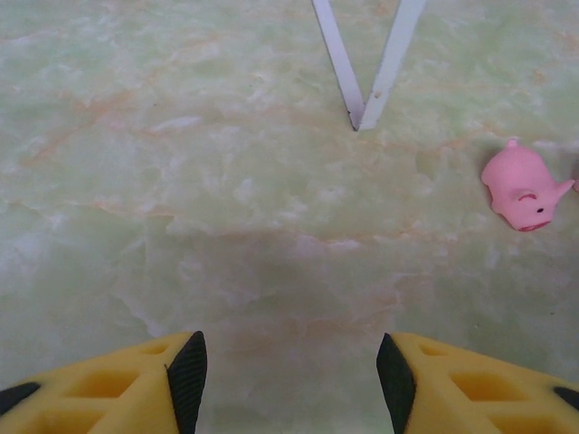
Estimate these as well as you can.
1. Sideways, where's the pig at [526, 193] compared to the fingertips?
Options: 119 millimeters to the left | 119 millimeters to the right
119 millimeters to the right
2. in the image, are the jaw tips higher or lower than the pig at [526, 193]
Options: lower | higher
lower
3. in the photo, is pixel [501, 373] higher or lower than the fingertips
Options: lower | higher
lower
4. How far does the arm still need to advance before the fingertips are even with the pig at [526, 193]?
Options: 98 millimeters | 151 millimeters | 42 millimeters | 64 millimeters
98 millimeters
